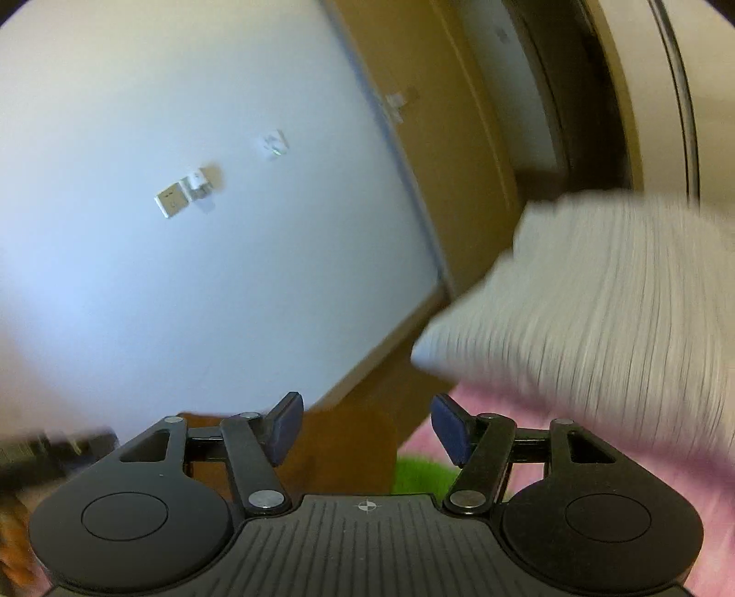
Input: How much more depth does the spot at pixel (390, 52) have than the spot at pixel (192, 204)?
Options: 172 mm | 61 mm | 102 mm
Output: 172 mm
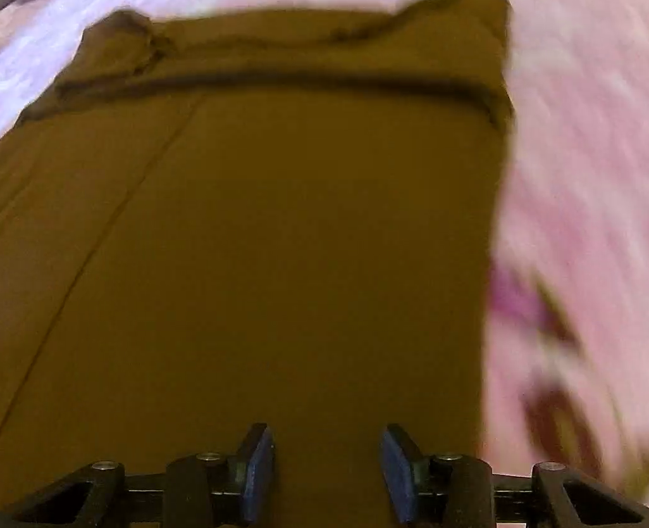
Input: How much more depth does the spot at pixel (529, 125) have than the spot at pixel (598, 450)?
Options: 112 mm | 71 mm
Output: 112 mm
